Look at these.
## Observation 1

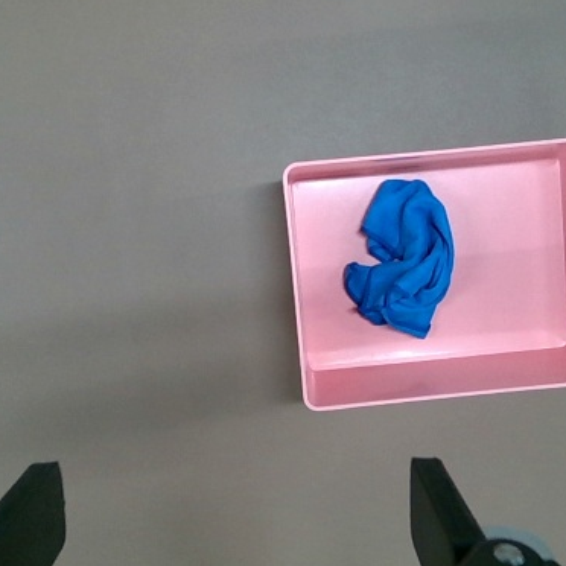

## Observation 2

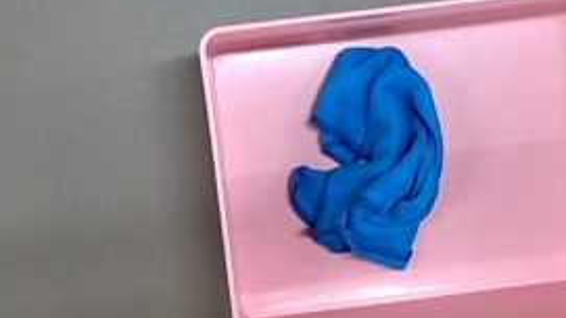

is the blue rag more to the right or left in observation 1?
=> right
